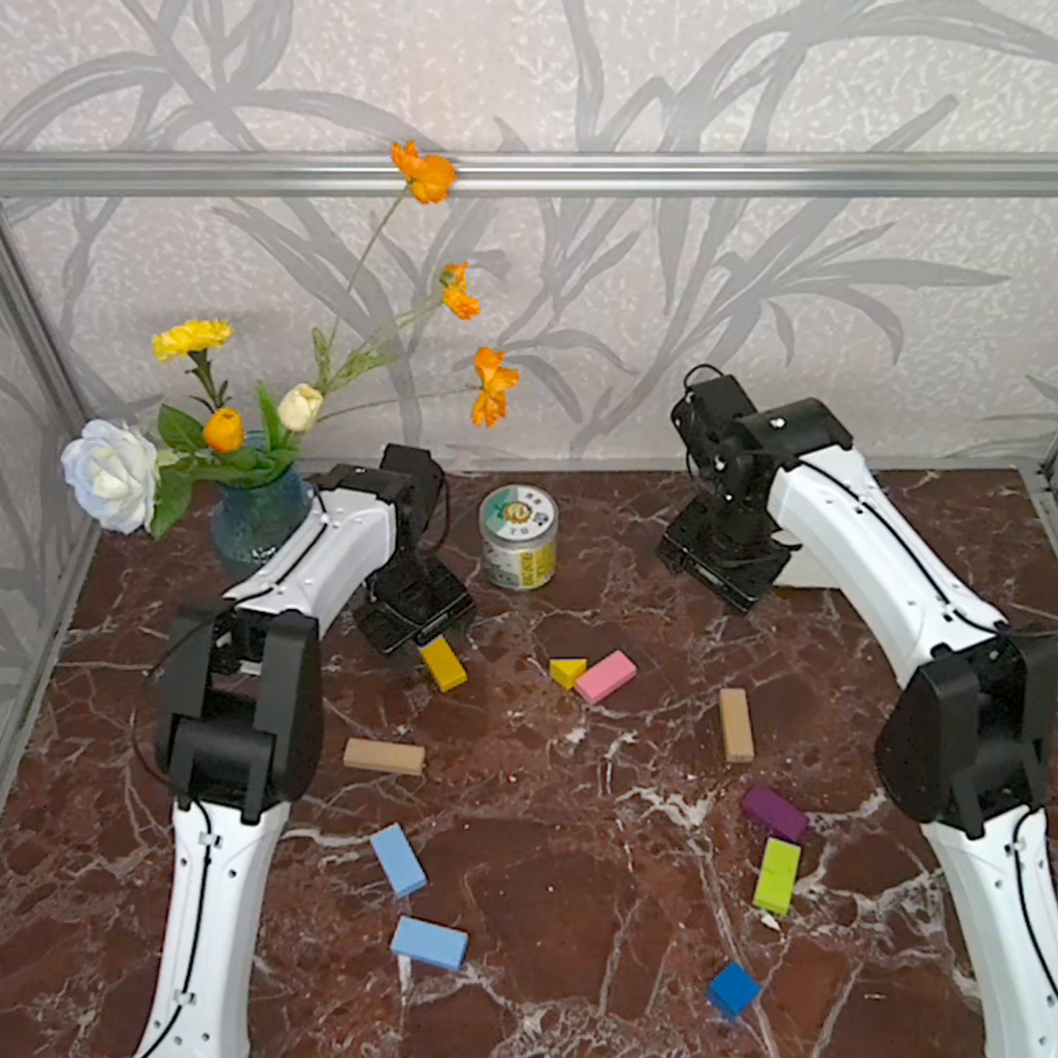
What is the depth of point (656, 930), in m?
0.881
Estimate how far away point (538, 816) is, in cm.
94.9
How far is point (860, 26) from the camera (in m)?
0.885
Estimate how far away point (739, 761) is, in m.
0.981
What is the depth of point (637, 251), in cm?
105.5
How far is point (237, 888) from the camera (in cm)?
64.9
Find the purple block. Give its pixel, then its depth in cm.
(780, 812), 94.8 cm
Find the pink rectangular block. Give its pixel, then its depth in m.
(605, 678), 1.036 m
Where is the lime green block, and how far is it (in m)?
(775, 887), 0.895 m
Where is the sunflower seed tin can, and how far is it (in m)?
(522, 522), 1.070 m
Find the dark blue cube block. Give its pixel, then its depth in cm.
(732, 990), 84.0 cm
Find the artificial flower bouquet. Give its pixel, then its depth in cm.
(119, 475), 76.0 cm
